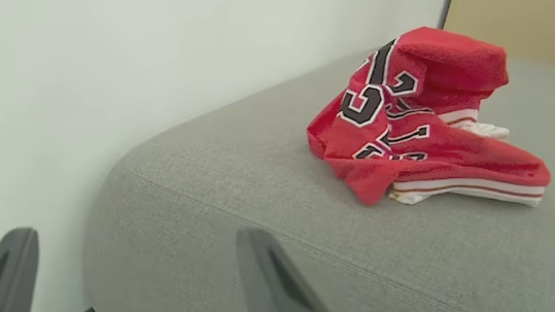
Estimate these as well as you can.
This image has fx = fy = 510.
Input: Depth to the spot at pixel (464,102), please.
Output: 51.8 centimetres
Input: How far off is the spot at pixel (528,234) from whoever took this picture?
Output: 49.7 centimetres
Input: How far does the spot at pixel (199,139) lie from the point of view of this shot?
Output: 60.2 centimetres
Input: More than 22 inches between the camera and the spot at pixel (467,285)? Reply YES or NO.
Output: NO
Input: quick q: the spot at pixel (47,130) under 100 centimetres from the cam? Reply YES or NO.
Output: YES
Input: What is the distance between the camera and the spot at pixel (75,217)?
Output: 61.8 centimetres
